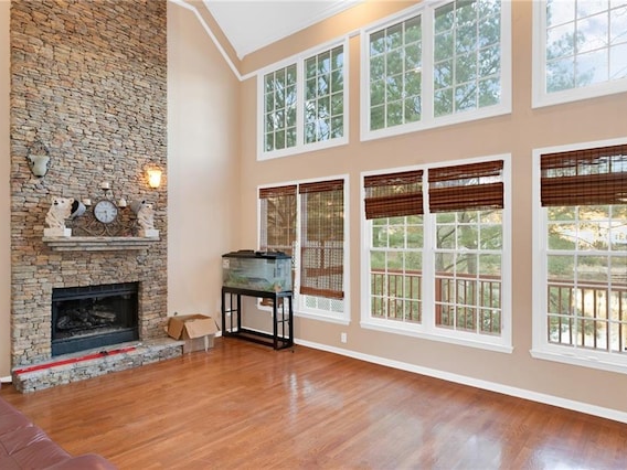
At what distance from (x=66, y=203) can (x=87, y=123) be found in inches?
44.5

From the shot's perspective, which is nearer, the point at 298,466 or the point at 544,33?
the point at 298,466

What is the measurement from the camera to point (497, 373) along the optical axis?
13.2 feet

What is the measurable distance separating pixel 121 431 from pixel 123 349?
196 centimetres

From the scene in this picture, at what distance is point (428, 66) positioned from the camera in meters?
4.55

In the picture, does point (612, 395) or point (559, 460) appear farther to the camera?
point (612, 395)

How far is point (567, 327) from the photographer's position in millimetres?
3805

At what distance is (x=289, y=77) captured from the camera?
20.0 feet

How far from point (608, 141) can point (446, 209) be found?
149 centimetres

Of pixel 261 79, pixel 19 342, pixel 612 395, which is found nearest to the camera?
pixel 612 395

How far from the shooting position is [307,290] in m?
5.71

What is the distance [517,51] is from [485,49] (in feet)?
1.16

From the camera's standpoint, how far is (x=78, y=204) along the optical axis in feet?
15.3

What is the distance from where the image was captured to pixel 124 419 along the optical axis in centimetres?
337

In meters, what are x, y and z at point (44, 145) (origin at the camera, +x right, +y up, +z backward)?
(-3.05, 1.02, -4.53)

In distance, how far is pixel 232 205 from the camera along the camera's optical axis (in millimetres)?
6580

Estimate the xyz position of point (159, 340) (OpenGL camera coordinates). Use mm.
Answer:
(-2060, -1410, -5366)

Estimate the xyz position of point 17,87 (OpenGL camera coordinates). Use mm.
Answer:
(-3239, 1610, -4362)

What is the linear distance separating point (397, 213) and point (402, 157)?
661 millimetres

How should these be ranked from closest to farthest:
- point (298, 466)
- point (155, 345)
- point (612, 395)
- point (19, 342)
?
point (298, 466), point (612, 395), point (19, 342), point (155, 345)

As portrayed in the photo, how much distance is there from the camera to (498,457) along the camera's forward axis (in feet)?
9.31

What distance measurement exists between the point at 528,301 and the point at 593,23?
101 inches

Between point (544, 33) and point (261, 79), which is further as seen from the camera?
point (261, 79)
